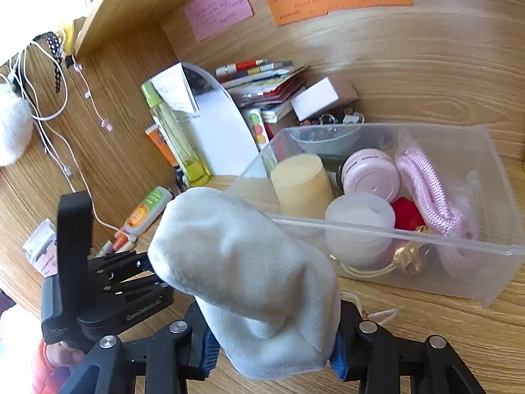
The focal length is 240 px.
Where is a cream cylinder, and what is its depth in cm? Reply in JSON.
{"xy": [301, 184], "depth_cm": 21.3}
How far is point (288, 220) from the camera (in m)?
0.174
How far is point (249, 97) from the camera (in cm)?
28.7
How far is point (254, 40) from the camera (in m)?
0.318
